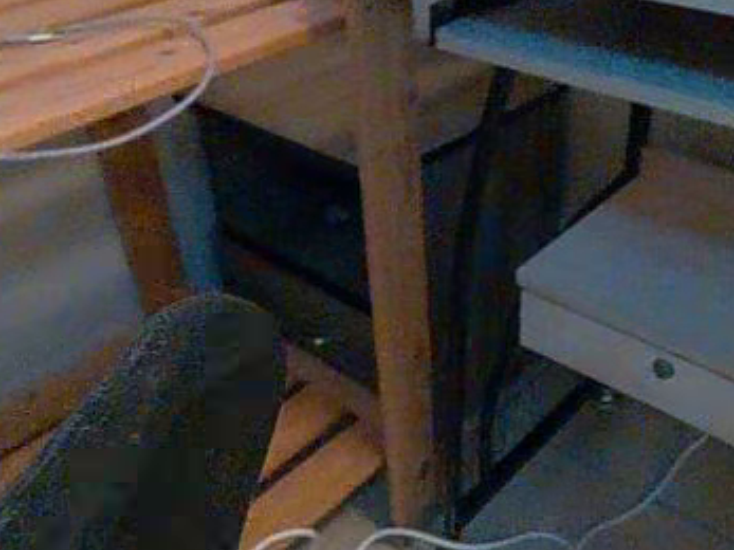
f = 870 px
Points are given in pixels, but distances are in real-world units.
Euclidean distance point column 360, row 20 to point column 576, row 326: 13.7in
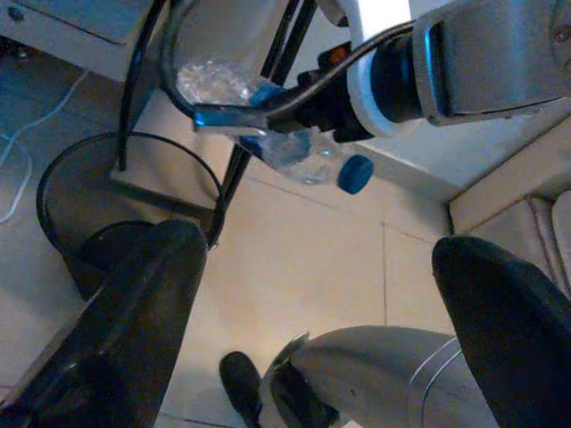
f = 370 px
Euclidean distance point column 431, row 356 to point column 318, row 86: 7.4in
